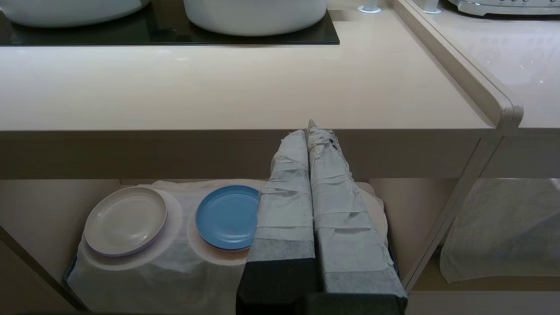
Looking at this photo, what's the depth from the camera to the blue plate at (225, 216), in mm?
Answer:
786
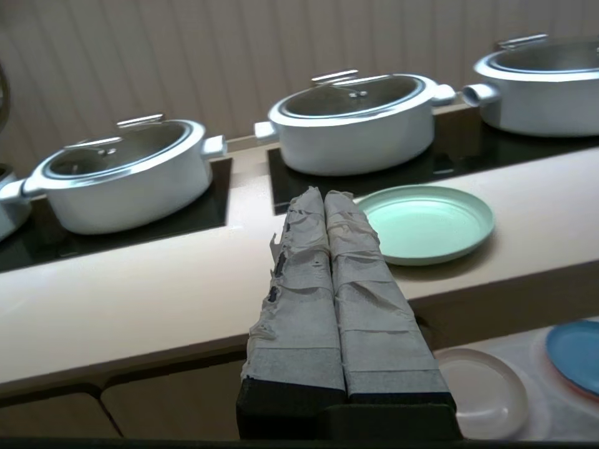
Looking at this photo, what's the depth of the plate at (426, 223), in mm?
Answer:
575
